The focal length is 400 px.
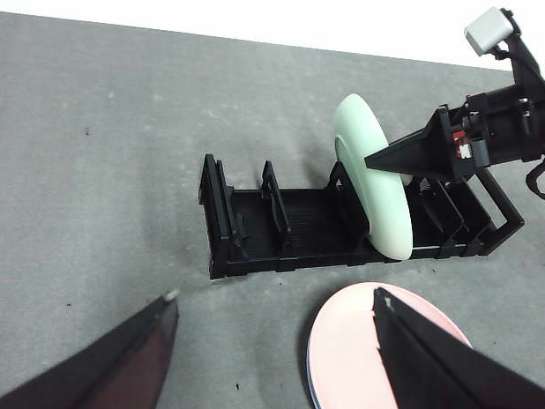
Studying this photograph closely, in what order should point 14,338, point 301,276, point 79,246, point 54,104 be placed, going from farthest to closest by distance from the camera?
1. point 54,104
2. point 301,276
3. point 79,246
4. point 14,338

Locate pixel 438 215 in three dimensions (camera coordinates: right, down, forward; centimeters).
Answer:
(22.5, 1.5, 54.2)

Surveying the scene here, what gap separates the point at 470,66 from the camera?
3.092 ft

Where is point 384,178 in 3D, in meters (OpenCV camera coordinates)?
(0.104, -0.024, 0.370)

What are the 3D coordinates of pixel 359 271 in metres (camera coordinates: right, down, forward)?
(0.109, 0.084, 0.501)

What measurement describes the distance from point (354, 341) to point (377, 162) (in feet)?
0.65

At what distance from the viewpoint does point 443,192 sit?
20.14 inches

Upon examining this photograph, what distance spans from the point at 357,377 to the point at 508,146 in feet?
0.86

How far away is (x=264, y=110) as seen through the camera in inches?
25.90

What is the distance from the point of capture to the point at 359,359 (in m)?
0.42

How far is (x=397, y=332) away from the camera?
9.9cm

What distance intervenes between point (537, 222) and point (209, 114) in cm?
55.0

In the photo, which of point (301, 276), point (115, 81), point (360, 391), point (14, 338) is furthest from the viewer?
point (115, 81)

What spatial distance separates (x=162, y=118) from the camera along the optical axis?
0.59m

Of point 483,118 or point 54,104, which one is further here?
point 54,104

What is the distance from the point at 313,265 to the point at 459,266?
8.45 inches

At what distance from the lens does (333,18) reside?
77.7 centimetres

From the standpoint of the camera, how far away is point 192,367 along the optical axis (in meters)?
0.38

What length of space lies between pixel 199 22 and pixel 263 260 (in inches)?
19.69

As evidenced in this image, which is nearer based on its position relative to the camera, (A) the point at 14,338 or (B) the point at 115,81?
(A) the point at 14,338

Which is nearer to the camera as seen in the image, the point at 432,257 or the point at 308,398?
the point at 308,398

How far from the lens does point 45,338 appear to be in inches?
14.47

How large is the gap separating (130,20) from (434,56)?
25.26 inches
